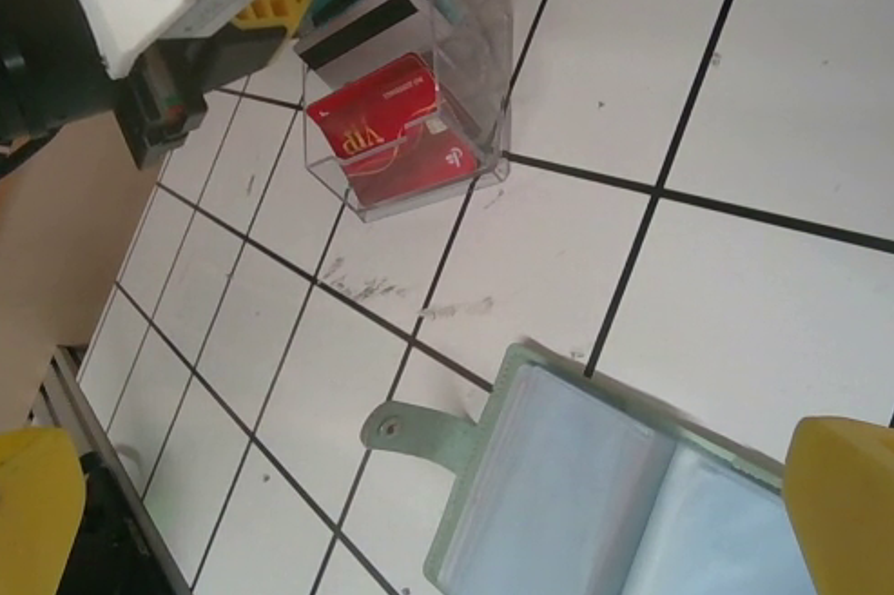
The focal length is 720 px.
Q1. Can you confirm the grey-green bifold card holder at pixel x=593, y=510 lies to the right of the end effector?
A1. Yep

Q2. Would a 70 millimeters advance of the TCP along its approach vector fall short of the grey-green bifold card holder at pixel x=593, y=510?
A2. Yep

